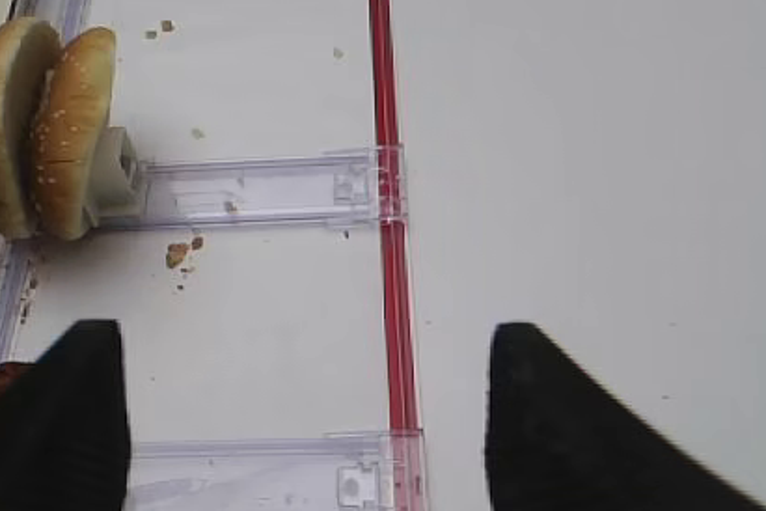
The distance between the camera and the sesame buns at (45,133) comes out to 33.3 cm.
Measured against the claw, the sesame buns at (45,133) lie left.
